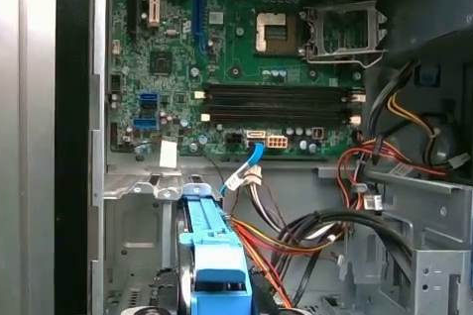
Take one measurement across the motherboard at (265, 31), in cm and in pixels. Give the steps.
Actual span ≈ 24.4 cm
Endpoints: (111, 31), (374, 31)
Span in the image = 374 - 111 = 263 px
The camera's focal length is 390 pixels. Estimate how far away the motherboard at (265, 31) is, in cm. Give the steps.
Depth = focal length · actual span / span in the image = 390 · 24.4 / 263 = 36.2 cm
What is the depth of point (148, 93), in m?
0.369
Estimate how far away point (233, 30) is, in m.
0.376
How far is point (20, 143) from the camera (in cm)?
39.2
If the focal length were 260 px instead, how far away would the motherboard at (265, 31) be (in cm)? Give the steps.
Depth = focal length · actual span / span in the image = 260 · 24.4 / 263 = 24.1 cm
